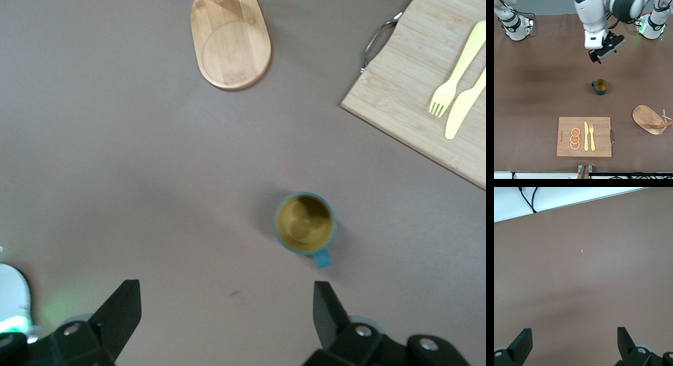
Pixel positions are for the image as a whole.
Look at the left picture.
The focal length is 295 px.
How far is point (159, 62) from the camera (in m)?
0.576
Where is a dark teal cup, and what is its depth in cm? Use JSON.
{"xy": [306, 222], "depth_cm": 47.2}
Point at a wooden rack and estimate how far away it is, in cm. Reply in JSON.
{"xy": [232, 46], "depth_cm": 53.3}
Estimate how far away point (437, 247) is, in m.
0.436
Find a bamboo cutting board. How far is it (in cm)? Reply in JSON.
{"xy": [403, 83], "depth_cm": 45.4}
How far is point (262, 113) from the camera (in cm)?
51.8
